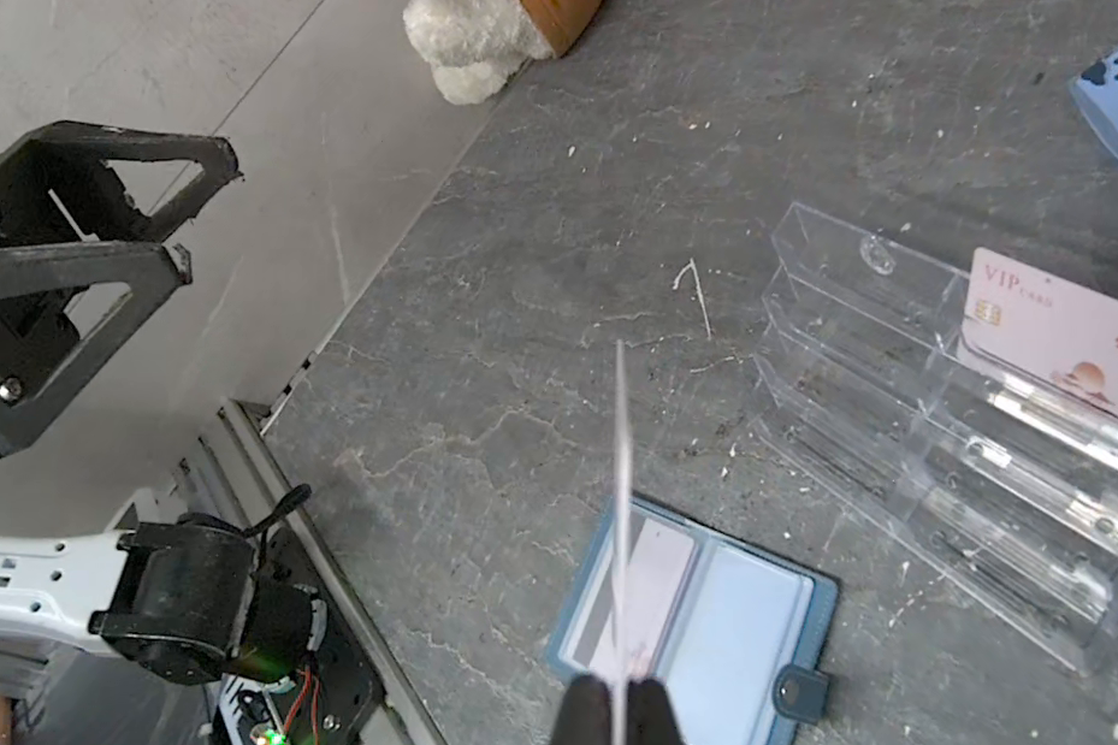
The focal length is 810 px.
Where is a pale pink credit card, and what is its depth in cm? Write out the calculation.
Location: (1047, 330)
Edge pixels: (1053, 387), (1086, 288)
Apparent size = √((1086 − 1053)² + (387 − 288)²) = 104 px
Physical size ≈ 4.3 cm
Depth = focal length × physical size / apparent size = 810 × 4.3 / 104 = 33.5 cm
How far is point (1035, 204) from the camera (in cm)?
46.8
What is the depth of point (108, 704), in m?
0.702
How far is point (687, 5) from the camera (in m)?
0.759
